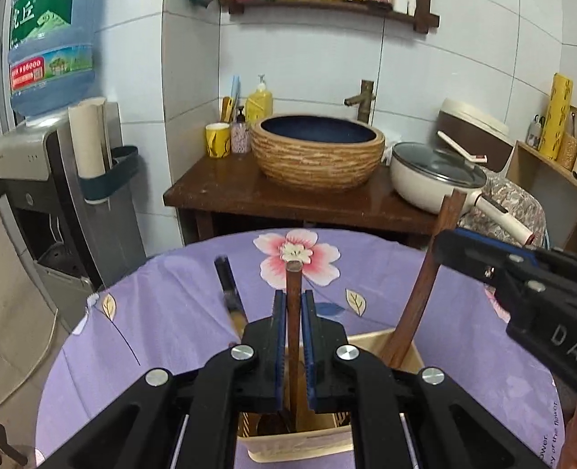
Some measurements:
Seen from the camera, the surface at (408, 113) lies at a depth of 35.4 in.
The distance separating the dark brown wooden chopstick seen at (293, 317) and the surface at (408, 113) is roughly 40.1 in.
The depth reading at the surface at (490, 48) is 26.3 in.
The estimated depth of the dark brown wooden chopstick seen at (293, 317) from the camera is 4.9 in.
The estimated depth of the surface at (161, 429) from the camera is 2.2 in.
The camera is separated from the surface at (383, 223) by 25.4 in.
